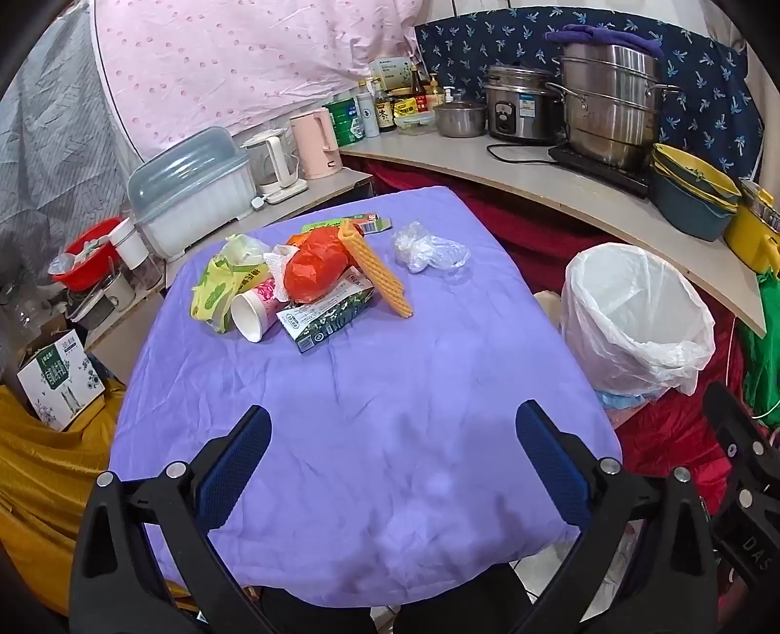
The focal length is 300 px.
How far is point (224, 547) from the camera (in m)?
0.199
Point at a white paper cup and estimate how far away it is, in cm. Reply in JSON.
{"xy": [254, 312], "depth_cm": 36.2}
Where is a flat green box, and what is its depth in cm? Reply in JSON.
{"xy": [377, 224], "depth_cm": 53.1}
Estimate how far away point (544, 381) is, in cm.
29.2
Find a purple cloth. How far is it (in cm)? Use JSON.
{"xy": [371, 390], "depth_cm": 31.5}
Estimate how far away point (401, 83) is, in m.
1.058
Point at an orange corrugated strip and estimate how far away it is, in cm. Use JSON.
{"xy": [378, 273], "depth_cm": 33.2}
